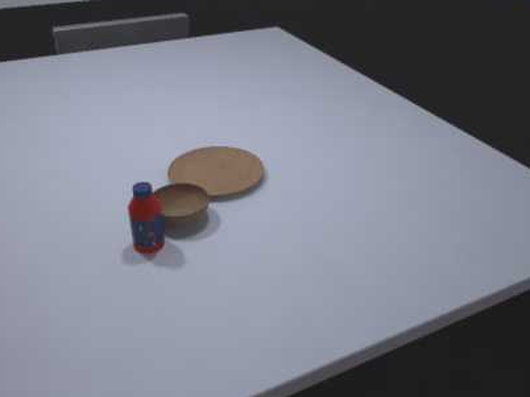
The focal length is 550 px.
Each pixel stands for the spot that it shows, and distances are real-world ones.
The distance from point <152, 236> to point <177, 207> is 13.0 cm.
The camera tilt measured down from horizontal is 33°.
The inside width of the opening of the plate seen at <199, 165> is 19.3 cm.
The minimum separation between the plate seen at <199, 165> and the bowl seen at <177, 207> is 1.4 cm.
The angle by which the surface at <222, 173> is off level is 0°.
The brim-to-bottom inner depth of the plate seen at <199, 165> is 1.2 cm.
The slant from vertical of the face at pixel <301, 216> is 90°.
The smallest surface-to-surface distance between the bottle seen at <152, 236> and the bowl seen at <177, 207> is 0.7 cm.
